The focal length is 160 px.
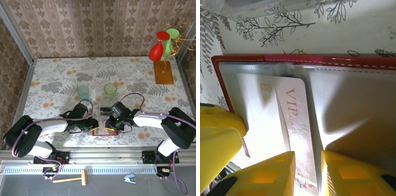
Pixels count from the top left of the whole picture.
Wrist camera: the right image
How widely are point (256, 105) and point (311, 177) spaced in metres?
0.063

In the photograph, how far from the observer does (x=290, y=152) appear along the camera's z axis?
87mm

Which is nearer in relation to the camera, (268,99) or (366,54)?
(366,54)

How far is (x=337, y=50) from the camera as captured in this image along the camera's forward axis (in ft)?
0.225

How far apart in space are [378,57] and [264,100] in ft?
0.228

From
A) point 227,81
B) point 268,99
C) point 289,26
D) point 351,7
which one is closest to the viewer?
point 351,7

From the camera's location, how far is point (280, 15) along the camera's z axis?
3.14 inches

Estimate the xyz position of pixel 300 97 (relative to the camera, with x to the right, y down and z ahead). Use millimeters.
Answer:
(1, 0, 84)

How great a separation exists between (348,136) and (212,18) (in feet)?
0.404

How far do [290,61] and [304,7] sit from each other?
1.04 inches

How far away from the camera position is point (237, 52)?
0.115 meters

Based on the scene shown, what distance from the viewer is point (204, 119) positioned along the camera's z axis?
0.125 meters

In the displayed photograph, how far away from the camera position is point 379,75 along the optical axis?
2.36 inches

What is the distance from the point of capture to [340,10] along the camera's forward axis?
0.200ft

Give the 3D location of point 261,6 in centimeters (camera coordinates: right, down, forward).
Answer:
(-1.8, -4.7, 8.1)

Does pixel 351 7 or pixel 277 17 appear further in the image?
pixel 277 17

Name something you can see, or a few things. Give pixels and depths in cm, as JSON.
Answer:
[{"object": "pale VIP card", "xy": [293, 114], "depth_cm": 9.3}]

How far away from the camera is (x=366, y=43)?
0.060 metres
